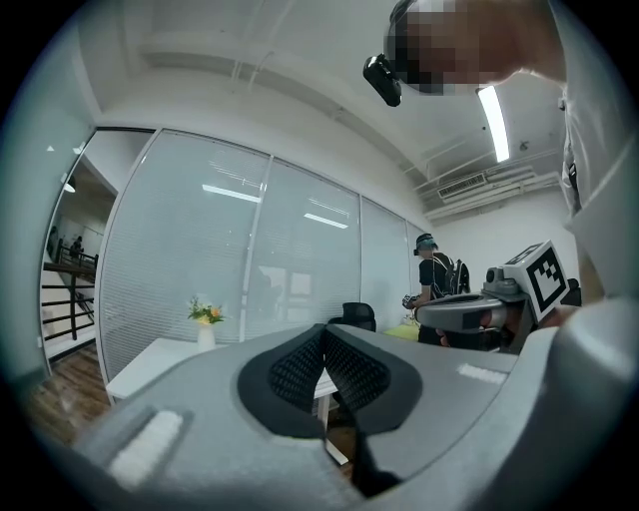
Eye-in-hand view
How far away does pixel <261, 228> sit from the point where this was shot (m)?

From the lens, pixel <261, 228> is about 1.110 m away.

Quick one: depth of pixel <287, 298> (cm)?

Along the camera's viewing axis, pixel <287, 298> is 112.0 cm out.

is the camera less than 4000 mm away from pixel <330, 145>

Yes

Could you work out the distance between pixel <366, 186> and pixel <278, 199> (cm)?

The distance separating pixel <366, 186> and pixel <278, 199> is roughly 127.1 cm.

